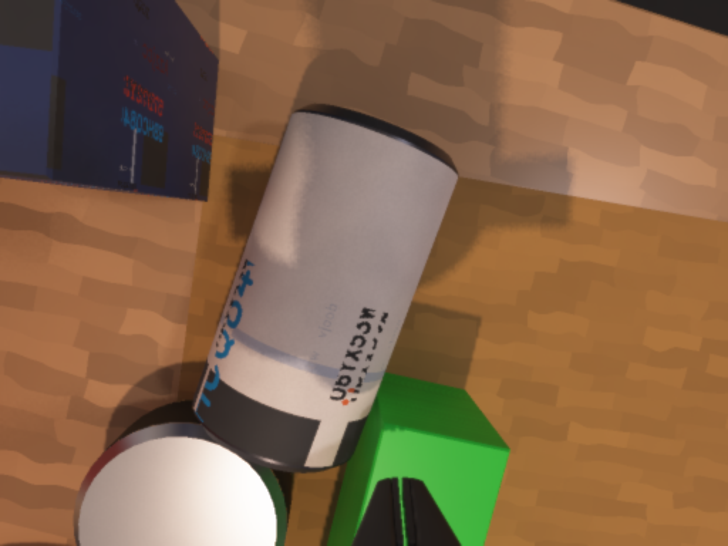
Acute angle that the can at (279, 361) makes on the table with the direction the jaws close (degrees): 69 degrees
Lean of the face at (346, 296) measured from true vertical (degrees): 77 degrees
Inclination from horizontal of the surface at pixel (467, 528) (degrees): 0 degrees
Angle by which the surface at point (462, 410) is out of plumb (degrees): 0 degrees
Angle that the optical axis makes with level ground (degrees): 83 degrees
